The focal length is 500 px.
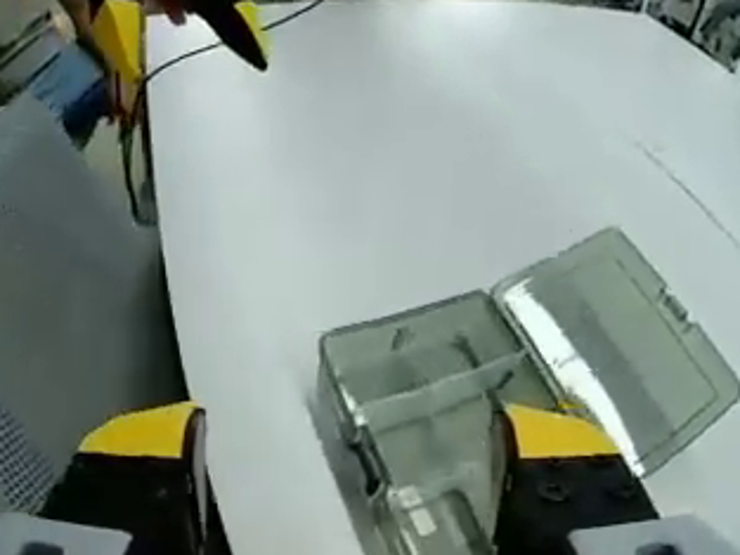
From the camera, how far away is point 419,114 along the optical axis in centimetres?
54.0

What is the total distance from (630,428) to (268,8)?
74.3 cm

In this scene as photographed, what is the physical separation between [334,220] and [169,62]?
12.94 inches

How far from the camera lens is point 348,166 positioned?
0.461 metres

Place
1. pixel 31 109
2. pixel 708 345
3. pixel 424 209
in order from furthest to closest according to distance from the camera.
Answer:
1. pixel 424 209
2. pixel 708 345
3. pixel 31 109

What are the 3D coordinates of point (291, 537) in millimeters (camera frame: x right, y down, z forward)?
(-40, 150, 253)

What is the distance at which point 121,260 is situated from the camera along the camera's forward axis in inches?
12.64

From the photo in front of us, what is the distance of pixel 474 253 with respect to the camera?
16.23 inches

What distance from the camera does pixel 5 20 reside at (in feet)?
2.170

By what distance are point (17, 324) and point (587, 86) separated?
0.752 m

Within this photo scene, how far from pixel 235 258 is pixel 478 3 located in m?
0.760

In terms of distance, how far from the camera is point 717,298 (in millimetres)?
414

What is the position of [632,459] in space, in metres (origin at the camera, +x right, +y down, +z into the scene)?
(0.157, 0.116, 0.257)

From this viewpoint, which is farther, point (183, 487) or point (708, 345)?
point (708, 345)

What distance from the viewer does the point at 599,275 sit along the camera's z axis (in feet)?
1.081

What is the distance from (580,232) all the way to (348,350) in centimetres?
26.8

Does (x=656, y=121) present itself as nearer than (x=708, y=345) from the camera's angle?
No

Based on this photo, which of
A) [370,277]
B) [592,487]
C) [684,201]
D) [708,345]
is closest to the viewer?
[592,487]

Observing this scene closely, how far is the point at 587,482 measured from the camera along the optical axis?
0.079 m

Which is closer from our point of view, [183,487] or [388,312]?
[183,487]

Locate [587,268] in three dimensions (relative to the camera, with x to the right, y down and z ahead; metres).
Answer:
(0.156, -0.002, 0.334)

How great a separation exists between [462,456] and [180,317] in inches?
8.26

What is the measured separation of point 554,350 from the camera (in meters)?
0.307
